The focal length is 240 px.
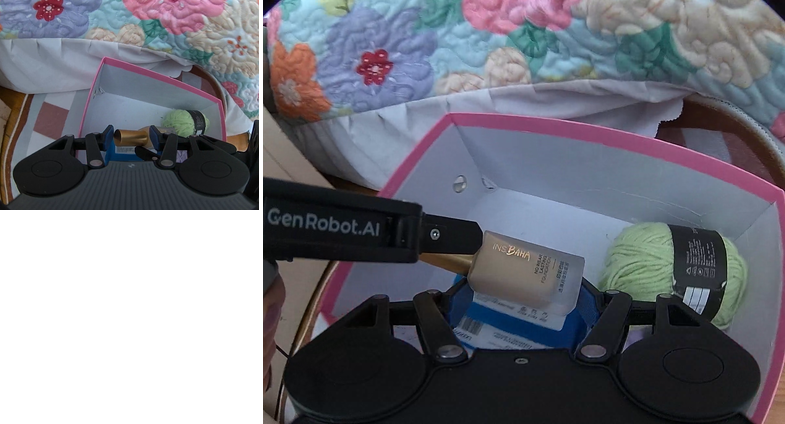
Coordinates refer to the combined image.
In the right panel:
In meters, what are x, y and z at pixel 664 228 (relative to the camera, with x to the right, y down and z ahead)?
(0.097, 0.002, 0.145)

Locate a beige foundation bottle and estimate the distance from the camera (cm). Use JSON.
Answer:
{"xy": [527, 277], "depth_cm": 12.3}

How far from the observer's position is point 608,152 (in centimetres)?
15.9

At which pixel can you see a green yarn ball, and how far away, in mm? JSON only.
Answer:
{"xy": [654, 260], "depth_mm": 134}

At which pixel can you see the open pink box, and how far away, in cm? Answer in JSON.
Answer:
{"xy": [557, 125], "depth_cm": 16.0}

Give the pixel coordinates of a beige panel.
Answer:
[282,156]

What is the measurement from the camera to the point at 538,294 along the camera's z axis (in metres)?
0.12

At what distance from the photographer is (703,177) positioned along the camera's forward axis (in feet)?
0.42

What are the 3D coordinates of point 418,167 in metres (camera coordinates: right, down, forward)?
(-0.088, -0.050, 0.190)

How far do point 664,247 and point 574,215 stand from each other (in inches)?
4.48

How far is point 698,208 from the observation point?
151 millimetres

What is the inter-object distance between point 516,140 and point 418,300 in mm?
151

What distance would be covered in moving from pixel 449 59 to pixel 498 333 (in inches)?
10.31

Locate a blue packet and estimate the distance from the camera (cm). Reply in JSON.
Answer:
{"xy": [510, 332], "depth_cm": 18.2}

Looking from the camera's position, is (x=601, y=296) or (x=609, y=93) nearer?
(x=601, y=296)

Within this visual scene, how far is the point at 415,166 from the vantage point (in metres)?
0.19

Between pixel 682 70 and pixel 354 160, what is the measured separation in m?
0.40

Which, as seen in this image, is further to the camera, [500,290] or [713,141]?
[713,141]

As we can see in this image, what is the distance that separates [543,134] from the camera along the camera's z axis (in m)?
0.17

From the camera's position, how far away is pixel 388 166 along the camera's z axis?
28.7 cm

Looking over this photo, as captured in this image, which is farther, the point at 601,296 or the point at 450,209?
the point at 450,209

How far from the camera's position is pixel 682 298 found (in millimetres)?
124
